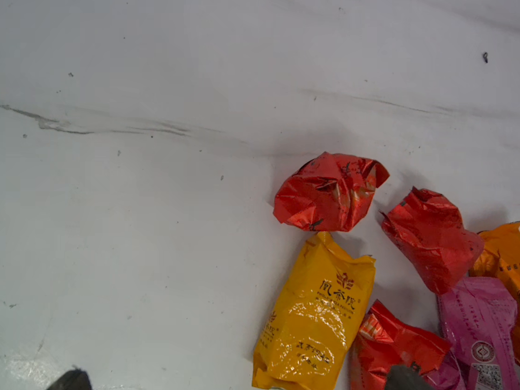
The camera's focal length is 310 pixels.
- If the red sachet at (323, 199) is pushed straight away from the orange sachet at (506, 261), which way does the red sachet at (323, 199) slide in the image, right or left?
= left
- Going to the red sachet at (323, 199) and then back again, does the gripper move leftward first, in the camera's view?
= no
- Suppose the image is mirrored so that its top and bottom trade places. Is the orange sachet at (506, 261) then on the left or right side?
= right
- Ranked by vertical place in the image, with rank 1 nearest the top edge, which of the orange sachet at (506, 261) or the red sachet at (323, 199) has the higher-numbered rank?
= the orange sachet
